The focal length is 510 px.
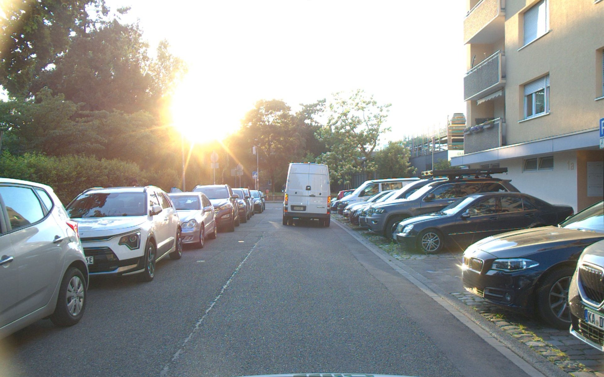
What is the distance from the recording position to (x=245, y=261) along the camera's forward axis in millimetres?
10612

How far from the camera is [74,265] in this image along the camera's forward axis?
566cm

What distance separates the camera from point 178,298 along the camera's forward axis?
6975mm

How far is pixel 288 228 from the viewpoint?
66.3 ft

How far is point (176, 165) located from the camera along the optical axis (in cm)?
3829

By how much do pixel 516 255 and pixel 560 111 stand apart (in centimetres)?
1335

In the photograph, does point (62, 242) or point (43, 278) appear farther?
point (62, 242)

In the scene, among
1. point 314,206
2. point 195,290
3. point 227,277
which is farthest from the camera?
point 314,206

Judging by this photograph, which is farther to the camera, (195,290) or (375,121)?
(375,121)

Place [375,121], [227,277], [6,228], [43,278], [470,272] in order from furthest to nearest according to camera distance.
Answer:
[375,121], [227,277], [470,272], [43,278], [6,228]

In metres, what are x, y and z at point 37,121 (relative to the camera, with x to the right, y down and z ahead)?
(-11.78, -2.68, 22.21)

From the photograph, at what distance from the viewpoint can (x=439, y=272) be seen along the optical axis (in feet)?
31.8

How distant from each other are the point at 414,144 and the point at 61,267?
7369 cm

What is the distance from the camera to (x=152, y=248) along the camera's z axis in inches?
328

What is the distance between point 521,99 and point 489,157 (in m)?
2.70

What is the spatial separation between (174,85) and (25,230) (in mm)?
57818

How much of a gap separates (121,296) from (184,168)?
25.5m

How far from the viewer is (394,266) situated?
10643mm

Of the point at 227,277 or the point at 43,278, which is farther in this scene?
the point at 227,277

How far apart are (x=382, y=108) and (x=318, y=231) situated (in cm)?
4236

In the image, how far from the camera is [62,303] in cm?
543

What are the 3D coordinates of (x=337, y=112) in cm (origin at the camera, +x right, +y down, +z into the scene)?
(356, -828, 6030)

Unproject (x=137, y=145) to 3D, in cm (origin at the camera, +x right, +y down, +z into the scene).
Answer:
(-1134, -254, 3409)
